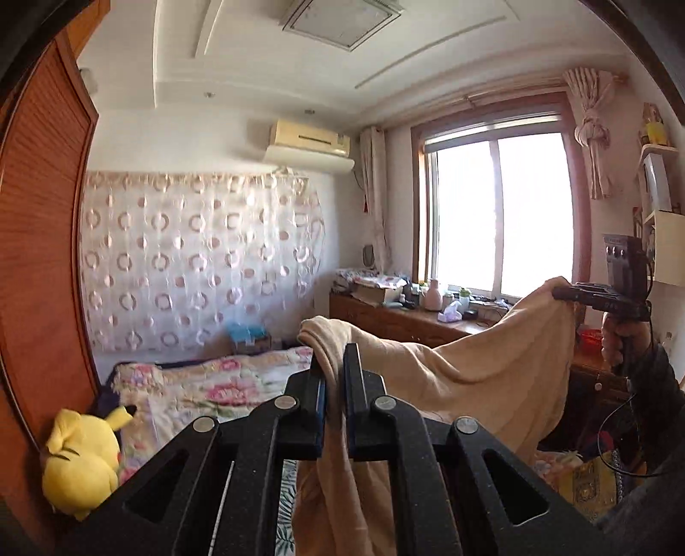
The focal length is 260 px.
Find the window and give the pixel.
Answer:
[501,218]

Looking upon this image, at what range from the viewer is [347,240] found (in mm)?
2719

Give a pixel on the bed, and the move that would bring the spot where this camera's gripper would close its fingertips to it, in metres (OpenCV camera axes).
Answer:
(206, 381), offset (-0.708, 0.479, 1.125)

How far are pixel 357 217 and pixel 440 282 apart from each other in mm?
1190

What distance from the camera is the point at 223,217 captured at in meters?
2.016

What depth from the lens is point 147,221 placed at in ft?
5.451

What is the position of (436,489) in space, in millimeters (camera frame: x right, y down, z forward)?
(22, 44, 42)

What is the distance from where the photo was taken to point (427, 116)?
6.342 feet

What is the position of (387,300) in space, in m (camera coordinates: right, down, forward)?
(0.421, 0.109, 2.135)

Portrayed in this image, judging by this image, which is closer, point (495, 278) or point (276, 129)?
point (495, 278)

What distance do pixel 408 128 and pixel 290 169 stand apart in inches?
47.20

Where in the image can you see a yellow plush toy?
(81, 466)

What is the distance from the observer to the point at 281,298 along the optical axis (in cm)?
238.3

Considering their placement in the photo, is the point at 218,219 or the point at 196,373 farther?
the point at 218,219

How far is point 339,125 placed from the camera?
2.453 metres

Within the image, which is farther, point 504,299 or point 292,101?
point 292,101

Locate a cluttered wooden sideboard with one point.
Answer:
(398, 317)

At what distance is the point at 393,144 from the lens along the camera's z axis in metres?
2.334

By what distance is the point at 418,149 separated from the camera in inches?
82.80

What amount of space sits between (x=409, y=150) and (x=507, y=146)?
0.962m

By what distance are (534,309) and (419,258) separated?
2.157 m

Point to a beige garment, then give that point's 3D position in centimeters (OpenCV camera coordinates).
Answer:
(480, 368), at (9.8, 5.5, 15.5)
